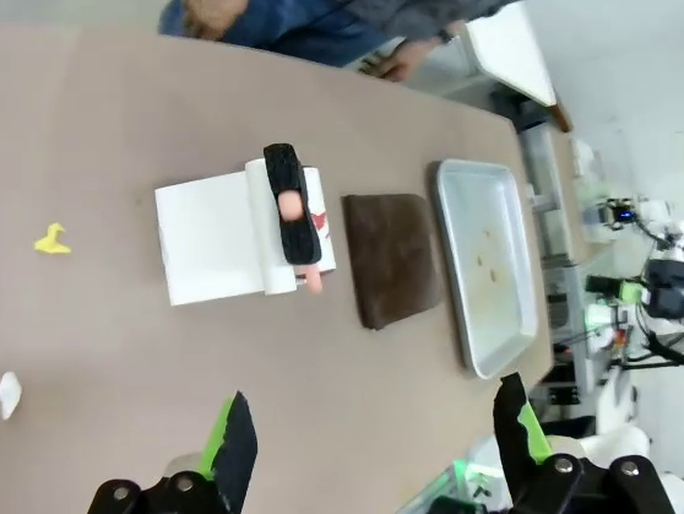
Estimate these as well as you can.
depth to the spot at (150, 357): 341 mm.
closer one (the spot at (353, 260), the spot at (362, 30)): The spot at (353, 260).
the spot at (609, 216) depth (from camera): 1784 mm.
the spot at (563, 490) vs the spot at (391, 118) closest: The spot at (563, 490).
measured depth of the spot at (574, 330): 1757 mm.
